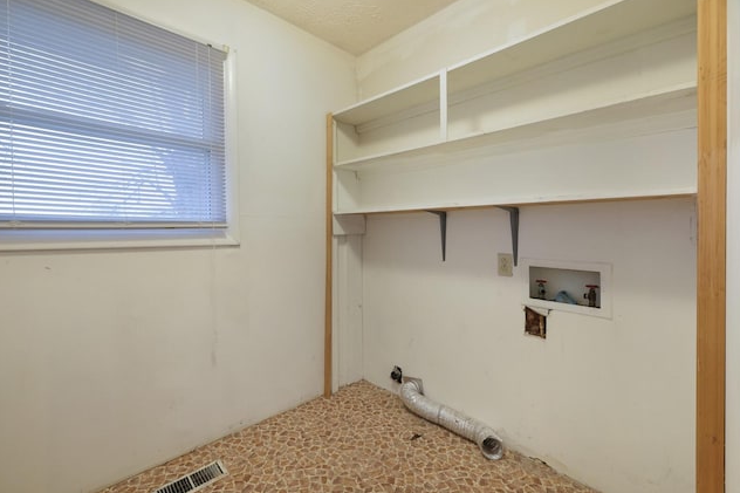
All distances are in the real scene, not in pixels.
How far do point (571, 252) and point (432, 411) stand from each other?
122 cm

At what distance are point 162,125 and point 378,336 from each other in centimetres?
189

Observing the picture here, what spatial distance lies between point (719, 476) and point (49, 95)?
2667 mm

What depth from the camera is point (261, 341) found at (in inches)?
82.8

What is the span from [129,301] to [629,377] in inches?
90.3

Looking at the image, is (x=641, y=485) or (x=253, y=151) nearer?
(x=641, y=485)

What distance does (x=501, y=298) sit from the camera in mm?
1854

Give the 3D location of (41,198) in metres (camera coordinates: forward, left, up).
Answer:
(1.41, 1.36, 0.20)

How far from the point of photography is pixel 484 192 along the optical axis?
190cm

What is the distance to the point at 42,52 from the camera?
139cm

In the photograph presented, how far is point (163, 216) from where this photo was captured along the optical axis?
5.63 ft

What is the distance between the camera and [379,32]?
2258 mm

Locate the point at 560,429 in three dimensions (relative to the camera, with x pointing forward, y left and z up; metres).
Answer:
(1.67, -0.94, -0.90)

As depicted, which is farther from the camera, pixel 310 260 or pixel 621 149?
pixel 310 260

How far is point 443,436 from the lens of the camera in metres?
1.94

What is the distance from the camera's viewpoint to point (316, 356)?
2.38 metres

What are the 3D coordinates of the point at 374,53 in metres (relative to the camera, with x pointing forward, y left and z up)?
(2.45, -0.03, 1.40)

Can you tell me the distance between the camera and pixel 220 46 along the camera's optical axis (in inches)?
73.0

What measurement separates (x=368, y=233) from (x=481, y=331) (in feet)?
3.61

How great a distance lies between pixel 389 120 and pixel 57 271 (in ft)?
6.50

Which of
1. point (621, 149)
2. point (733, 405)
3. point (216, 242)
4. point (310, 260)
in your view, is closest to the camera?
point (733, 405)

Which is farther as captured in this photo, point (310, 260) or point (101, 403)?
point (310, 260)

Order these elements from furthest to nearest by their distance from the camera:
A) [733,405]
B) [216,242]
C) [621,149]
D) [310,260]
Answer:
[310,260]
[216,242]
[621,149]
[733,405]
